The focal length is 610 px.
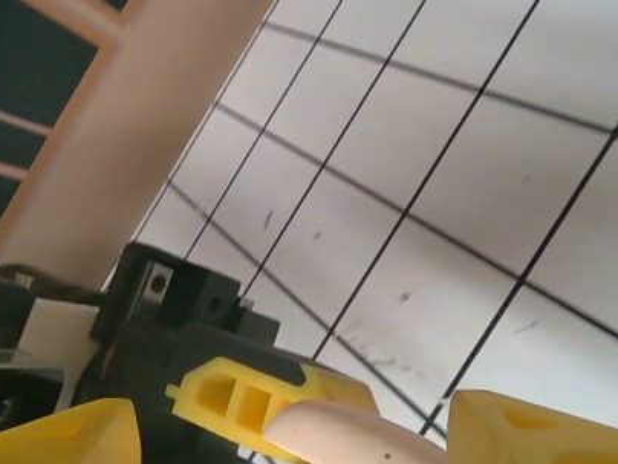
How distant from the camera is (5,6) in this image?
22.23 inches

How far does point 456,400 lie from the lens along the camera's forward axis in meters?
0.089

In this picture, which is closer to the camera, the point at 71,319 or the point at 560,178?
the point at 71,319

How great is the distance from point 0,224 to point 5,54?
187 mm

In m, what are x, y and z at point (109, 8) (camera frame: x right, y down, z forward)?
(-0.212, -0.237, 0.620)

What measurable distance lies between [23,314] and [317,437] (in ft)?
0.266

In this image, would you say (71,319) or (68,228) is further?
(68,228)

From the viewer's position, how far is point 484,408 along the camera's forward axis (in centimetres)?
8.3

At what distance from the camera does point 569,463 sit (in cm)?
7.1

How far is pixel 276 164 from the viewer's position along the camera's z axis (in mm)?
546

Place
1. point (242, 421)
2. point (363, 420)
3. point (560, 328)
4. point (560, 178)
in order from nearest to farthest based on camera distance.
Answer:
point (363, 420)
point (242, 421)
point (560, 328)
point (560, 178)

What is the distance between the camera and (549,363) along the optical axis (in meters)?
0.337

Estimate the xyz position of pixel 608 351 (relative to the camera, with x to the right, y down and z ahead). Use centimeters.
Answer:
(15.3, 6.1, 32.0)

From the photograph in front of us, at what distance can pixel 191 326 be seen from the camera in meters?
0.171

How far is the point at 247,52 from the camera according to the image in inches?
25.26

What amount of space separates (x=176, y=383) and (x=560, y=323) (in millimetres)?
244

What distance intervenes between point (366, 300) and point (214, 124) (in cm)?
29.5

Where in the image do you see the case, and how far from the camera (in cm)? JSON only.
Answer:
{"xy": [384, 449], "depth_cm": 12.7}
